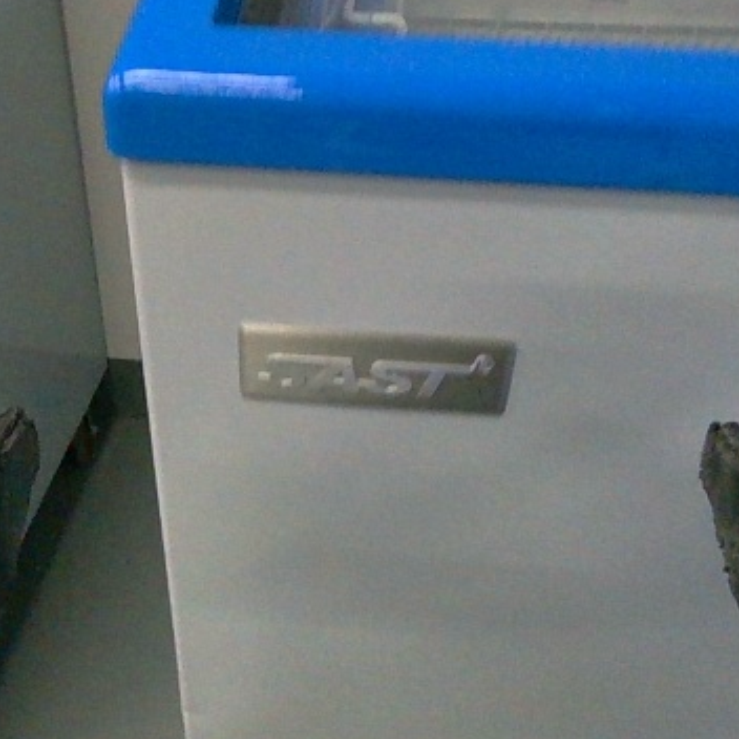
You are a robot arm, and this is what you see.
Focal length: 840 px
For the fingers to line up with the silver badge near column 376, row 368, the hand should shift 0.6 in to the right.
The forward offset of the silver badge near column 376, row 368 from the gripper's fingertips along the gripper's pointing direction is 4.4 in.
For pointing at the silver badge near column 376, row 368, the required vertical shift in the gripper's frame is down.
